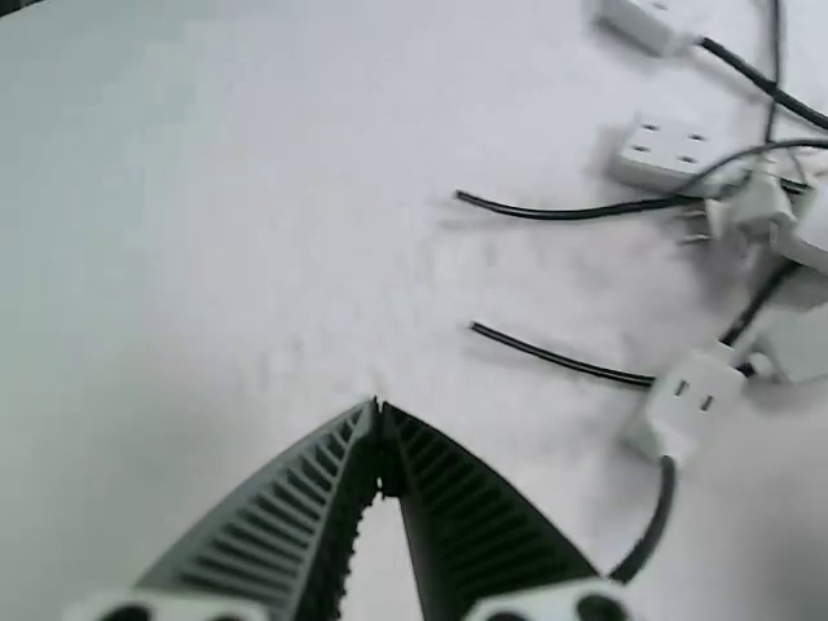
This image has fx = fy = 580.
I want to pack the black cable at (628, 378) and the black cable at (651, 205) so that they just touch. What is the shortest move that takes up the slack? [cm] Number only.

5.7

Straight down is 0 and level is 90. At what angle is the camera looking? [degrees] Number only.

19

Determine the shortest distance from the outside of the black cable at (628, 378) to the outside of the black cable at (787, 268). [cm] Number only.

3.3

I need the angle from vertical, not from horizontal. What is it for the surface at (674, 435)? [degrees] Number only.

88

